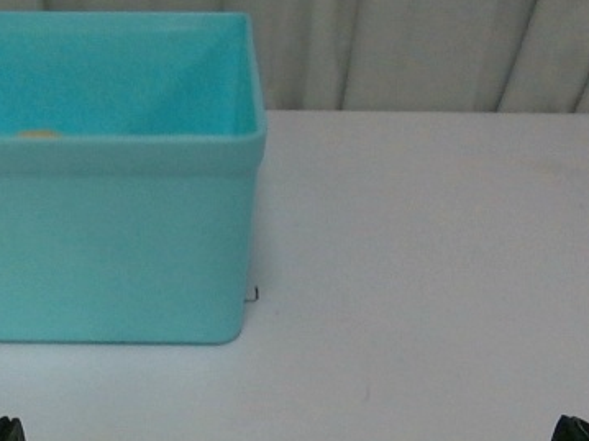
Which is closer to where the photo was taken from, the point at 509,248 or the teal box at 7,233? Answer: the teal box at 7,233
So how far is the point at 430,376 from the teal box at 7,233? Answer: ~8.6 in
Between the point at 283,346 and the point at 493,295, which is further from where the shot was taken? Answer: the point at 493,295
